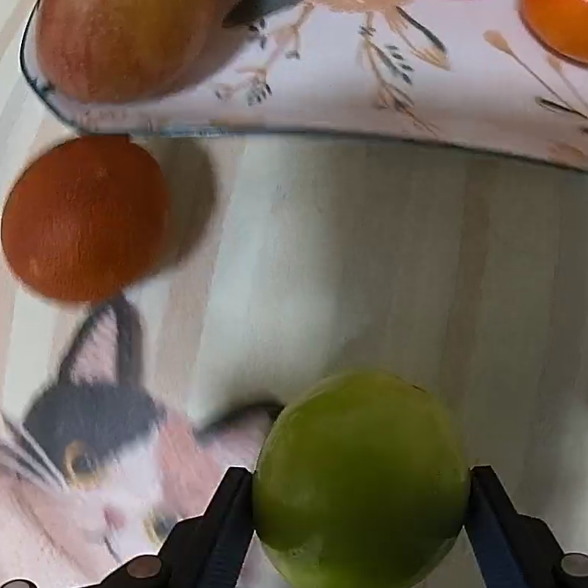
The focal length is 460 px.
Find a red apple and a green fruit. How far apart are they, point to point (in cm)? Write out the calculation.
Red apple: pixel (125, 20), depth ≈ 9.3 cm
Green fruit: pixel (360, 484), depth ≈ 9.4 cm
Gap in the image plane ≈ 13.8 cm
Depth gap = 9.4 - 9.3 = 0.1 cm
Total distance = √(gap in the image plane² + depth gap²) = √(13.8² + 0.1²) = 13.8 cm
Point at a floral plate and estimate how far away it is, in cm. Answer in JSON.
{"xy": [322, 47], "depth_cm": 14.7}
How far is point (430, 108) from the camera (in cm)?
14.9
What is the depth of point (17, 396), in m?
0.142
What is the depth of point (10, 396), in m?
0.141
